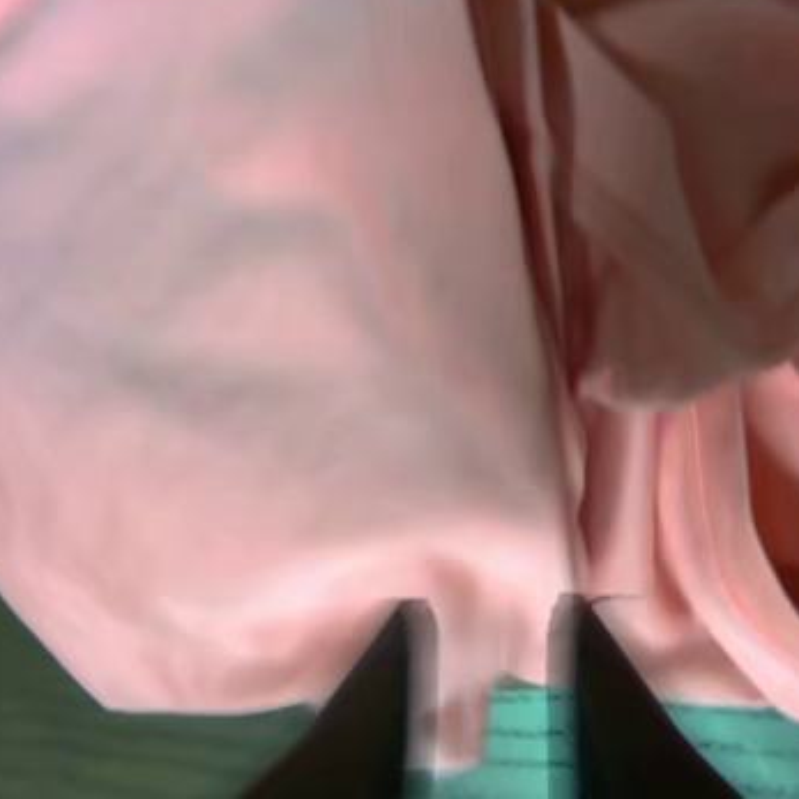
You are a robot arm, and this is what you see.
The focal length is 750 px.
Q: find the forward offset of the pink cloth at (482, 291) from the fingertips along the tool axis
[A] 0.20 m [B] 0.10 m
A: B
